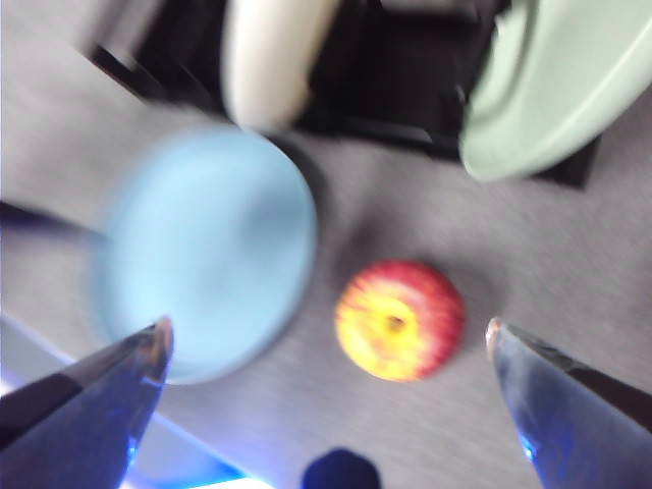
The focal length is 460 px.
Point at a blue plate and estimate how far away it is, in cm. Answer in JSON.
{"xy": [209, 249], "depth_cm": 36.9}
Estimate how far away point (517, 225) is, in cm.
29.7
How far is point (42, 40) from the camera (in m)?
0.533
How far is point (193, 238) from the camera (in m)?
0.378
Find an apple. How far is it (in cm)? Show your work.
Location: (399, 313)
Edges: (346, 290), (453, 350)
Span in pixels = sqrt((453 - 346)**2 + (350 - 290)**2) = 123 px
Real span ~ 6.6 cm
Depth = focal length * real span / span in pixels = 460 * 6.6 / 123 = 24.7 cm
